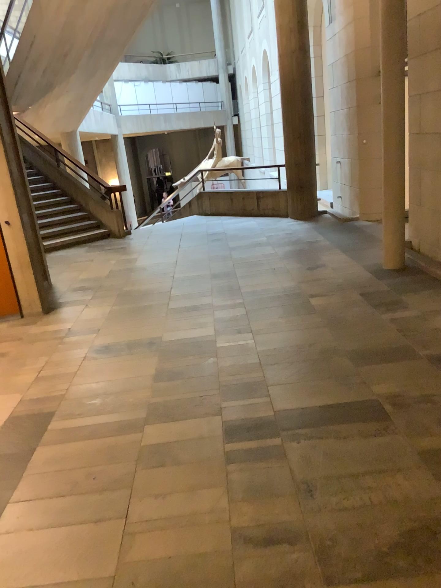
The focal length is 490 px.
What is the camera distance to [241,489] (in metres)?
2.23

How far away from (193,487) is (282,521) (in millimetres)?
467

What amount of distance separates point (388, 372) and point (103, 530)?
6.33ft

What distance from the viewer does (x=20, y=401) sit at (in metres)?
3.31

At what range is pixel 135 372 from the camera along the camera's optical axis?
356 centimetres

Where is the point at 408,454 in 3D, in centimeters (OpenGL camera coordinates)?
(90, -79, -232)

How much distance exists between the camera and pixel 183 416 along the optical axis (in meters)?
2.90

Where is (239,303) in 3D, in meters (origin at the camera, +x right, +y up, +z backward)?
(0.19, -0.15, -4.71)

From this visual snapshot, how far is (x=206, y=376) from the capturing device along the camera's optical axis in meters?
3.36

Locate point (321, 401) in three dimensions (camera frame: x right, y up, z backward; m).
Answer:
(0.60, -0.67, -2.86)

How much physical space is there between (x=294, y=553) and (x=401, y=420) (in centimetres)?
104

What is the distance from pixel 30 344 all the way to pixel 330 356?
8.66 feet

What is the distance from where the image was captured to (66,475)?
2.48 metres

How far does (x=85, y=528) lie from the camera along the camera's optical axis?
6.92 ft

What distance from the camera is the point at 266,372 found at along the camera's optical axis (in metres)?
3.31

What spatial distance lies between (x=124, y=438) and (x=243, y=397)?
29.9 inches

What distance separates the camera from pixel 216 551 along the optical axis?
191 cm

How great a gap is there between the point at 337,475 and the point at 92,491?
1.16 metres
